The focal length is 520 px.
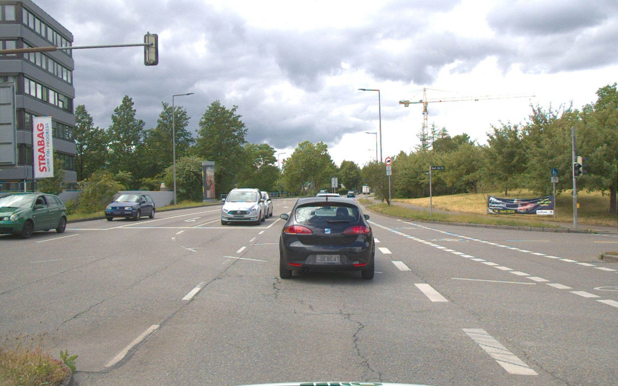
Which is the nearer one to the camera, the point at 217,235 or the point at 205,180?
the point at 217,235

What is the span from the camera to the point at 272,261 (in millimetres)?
11920

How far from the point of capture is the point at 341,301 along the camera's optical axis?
7686 mm

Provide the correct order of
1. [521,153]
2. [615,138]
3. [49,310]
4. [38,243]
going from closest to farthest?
[49,310] → [38,243] → [615,138] → [521,153]

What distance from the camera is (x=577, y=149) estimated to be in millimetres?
27046

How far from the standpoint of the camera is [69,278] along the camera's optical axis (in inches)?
383

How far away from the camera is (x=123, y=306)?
7255mm

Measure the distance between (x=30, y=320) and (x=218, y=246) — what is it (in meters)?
9.14

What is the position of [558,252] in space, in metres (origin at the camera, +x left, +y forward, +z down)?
(-6.62, 14.07, 1.61)

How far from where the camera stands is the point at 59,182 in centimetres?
3918

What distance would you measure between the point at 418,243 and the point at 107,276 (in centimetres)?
985

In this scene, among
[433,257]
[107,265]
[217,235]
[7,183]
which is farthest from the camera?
[7,183]

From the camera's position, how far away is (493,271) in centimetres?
1053

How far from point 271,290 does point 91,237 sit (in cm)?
1259

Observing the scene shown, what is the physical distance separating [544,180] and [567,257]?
18219 millimetres

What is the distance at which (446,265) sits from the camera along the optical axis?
37.4ft

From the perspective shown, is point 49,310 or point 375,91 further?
point 375,91

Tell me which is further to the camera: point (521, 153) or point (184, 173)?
point (184, 173)

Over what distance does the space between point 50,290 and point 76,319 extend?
2.49 meters

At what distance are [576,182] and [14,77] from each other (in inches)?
1993

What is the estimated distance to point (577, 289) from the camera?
851 centimetres

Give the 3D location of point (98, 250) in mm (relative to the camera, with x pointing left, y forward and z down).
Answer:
(5979, 14420, 1602)

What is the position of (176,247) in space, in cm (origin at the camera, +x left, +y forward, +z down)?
(399, 1512, 160)
